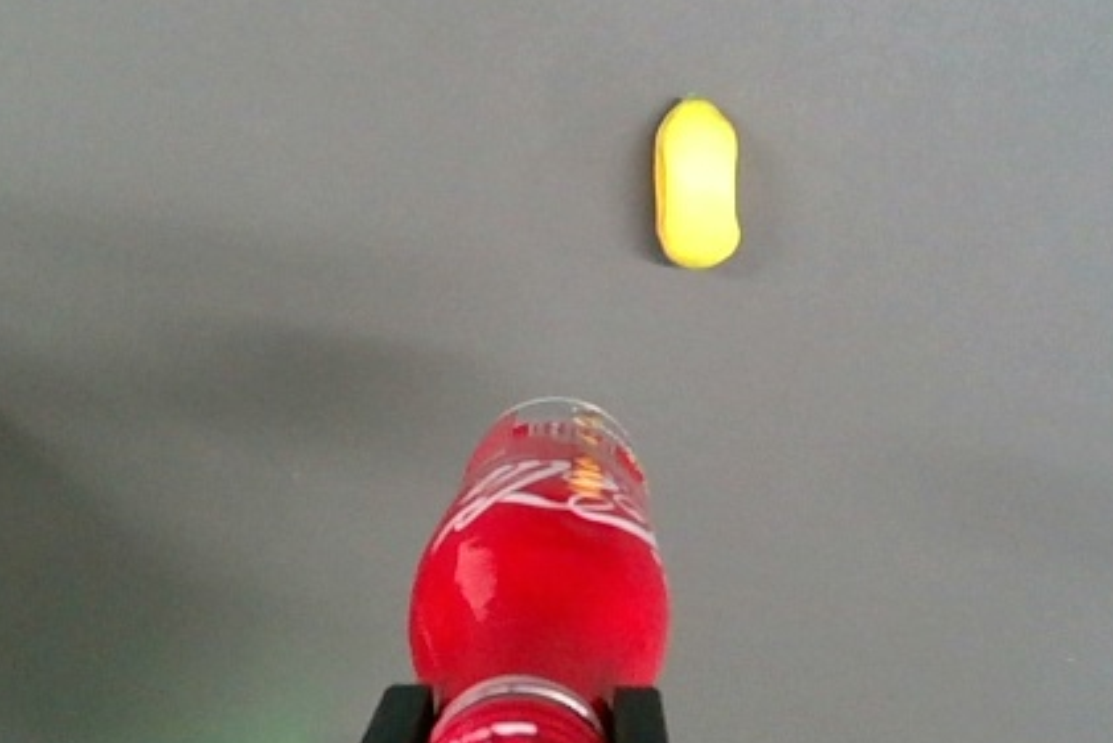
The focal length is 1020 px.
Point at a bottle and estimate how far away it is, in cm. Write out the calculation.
Location: (540, 585)
Edge pixels: (415, 671), (656, 674)
Size in the image = √((656 - 415)² + (674 - 671)²) = 241 px
Real size ≈ 4.3 cm
Depth = focal length · real size / size in the image = 1020 · 4.3 / 241 = 18.2 cm
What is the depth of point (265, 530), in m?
0.63
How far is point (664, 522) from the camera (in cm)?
63.0
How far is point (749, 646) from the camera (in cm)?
66.5
